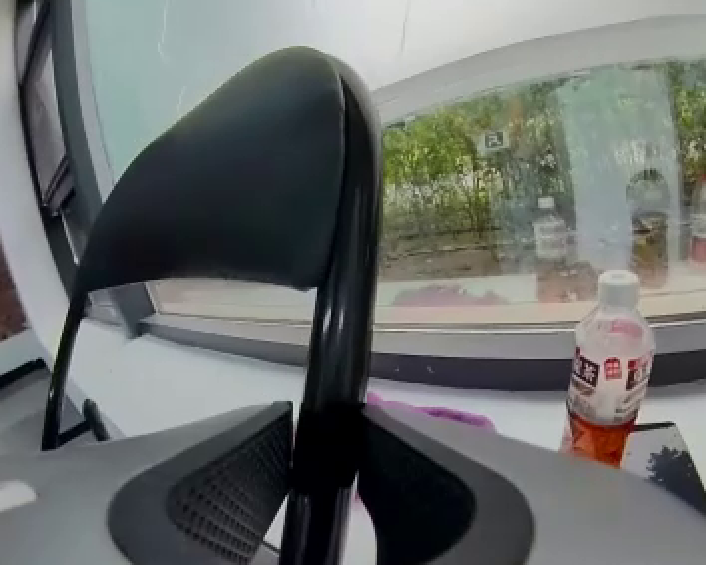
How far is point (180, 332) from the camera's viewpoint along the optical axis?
72.6 centimetres

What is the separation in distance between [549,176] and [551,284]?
0.15 metres

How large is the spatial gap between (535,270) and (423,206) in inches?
7.30

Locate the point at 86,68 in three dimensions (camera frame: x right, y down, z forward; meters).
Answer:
(-0.881, -0.713, 0.645)

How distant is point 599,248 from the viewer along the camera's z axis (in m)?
0.35

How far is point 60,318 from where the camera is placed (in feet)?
3.97

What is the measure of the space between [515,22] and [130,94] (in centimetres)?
88.9

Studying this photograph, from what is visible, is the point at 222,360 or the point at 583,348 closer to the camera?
the point at 583,348

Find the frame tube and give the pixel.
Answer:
(330, 358)

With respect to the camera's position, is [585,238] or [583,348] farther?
[585,238]

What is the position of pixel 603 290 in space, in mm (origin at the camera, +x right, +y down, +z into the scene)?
(169, 7, 176)

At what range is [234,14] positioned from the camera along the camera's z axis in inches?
15.74

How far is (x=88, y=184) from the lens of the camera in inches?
28.28

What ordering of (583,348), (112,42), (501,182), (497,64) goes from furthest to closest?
1. (112,42)
2. (501,182)
3. (497,64)
4. (583,348)

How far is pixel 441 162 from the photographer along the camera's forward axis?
15.85 inches

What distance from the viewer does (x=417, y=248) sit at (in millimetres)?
470

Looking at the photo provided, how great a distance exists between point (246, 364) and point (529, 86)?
25.58 inches

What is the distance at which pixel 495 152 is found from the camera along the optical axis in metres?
0.37
